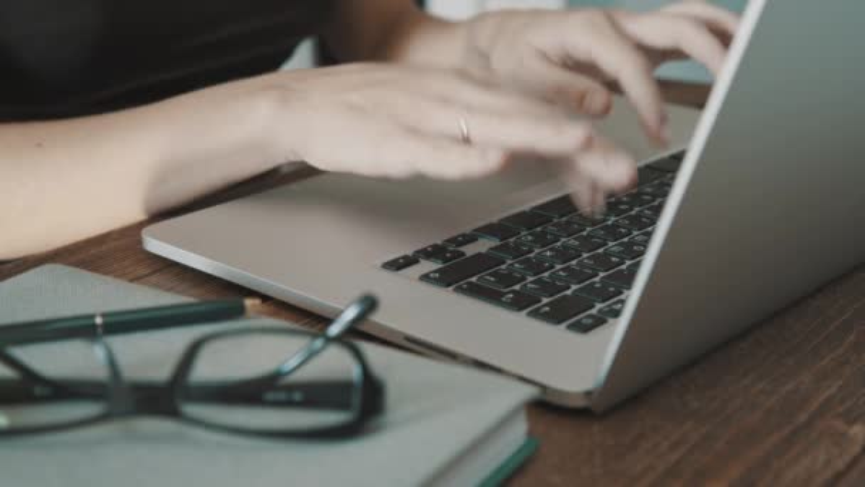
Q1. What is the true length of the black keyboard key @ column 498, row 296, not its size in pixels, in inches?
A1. I'd put the black keyboard key @ column 498, row 296 at 1.3 inches.

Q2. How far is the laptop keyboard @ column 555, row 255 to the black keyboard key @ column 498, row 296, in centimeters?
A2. The distance is about 5.1 centimeters.

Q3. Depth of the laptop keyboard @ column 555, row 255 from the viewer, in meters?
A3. 0.591 meters or so.

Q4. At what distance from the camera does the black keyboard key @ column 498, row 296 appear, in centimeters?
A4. I'd say 55.0 centimeters.

